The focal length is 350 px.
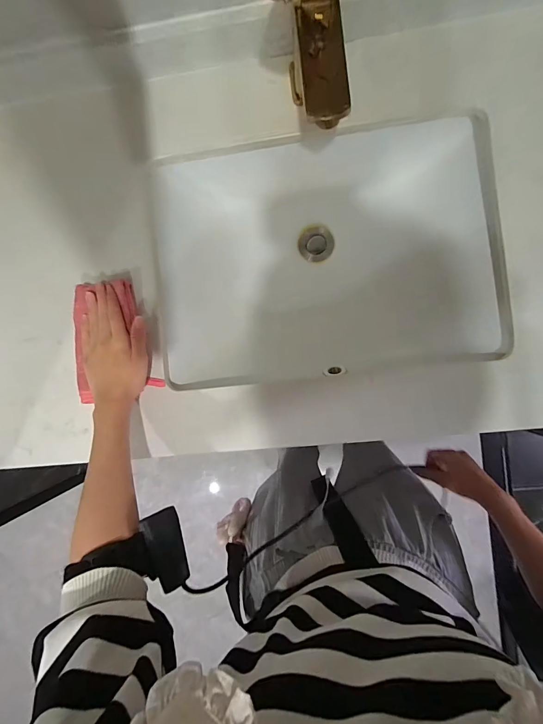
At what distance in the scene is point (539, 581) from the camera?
1.287 ft

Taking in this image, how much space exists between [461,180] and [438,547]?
18.65 inches

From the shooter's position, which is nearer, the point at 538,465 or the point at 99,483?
the point at 99,483

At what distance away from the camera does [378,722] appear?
19.3 cm

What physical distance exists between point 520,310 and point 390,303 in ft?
0.56

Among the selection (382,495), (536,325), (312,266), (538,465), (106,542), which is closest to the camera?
(106,542)

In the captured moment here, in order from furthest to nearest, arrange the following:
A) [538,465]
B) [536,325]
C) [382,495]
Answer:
[538,465] > [382,495] > [536,325]

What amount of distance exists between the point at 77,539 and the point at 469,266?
1.833 feet

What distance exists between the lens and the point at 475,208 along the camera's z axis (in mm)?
456

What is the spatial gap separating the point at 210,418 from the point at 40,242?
12.74 inches

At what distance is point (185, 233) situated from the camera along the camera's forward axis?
0.52m

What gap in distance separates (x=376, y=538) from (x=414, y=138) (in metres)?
0.53

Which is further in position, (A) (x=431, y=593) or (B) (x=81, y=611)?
(A) (x=431, y=593)

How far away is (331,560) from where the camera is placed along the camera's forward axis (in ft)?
1.28

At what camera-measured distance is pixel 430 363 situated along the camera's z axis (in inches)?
18.89

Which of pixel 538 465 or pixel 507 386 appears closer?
pixel 507 386

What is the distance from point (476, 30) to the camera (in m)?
0.38

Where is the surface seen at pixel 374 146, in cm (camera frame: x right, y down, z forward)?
(15.2, -31.8, 51.2)

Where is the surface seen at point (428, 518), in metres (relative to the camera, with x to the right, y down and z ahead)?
(0.213, 0.213, 0.470)

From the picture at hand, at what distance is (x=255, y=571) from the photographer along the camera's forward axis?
439 millimetres

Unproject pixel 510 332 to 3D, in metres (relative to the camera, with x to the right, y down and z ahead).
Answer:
(0.284, -0.035, 0.412)

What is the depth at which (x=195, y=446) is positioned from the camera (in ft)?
1.45

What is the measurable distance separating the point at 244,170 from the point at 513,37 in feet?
1.15
